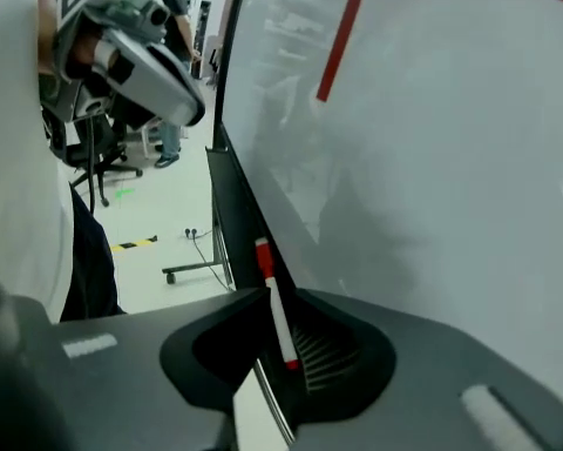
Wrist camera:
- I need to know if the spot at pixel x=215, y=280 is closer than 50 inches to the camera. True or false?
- true
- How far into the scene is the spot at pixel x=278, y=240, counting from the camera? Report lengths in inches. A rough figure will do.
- 7 inches
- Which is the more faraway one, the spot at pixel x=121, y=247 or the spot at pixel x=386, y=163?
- the spot at pixel x=121, y=247
